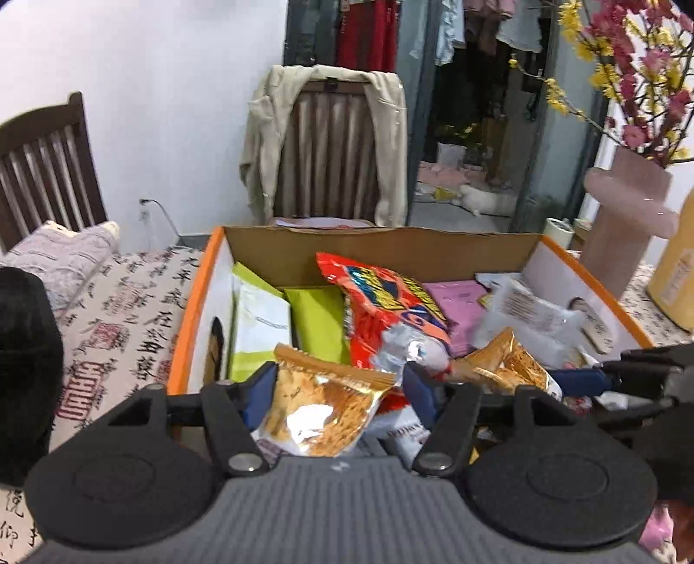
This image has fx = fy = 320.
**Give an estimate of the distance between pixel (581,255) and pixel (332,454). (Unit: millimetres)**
406 mm.

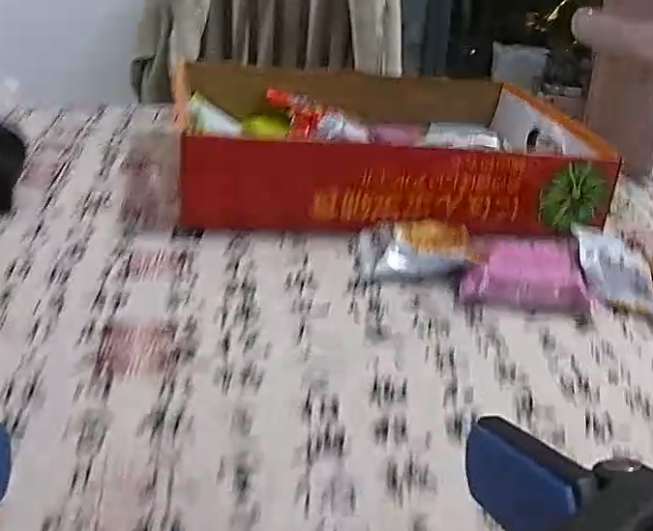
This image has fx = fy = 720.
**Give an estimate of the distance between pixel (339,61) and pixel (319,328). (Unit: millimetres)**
1172 mm.

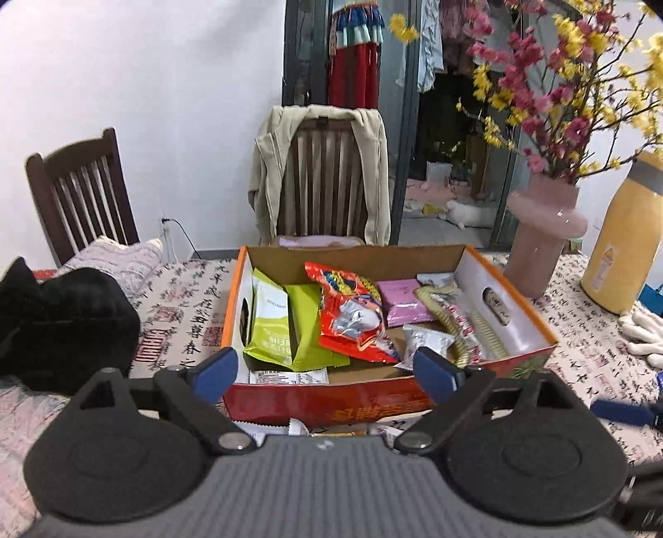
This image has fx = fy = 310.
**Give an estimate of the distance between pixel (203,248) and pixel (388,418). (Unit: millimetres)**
1725 mm.

